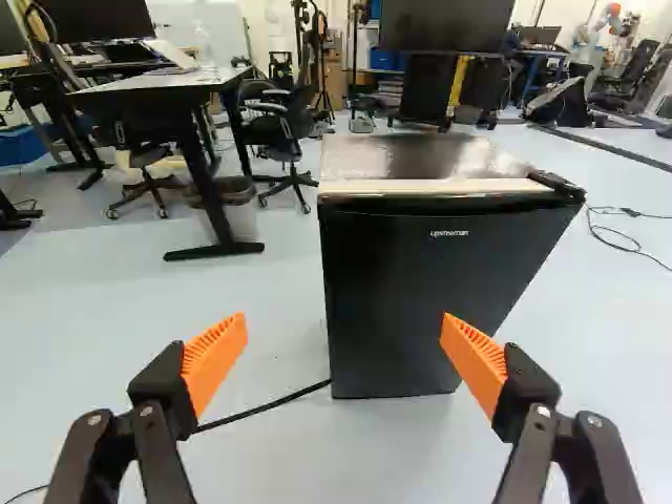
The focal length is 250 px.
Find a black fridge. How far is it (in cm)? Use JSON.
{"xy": [437, 223], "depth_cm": 43.8}
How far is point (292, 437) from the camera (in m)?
0.82
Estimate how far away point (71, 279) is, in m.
1.35
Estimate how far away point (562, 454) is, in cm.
10.2
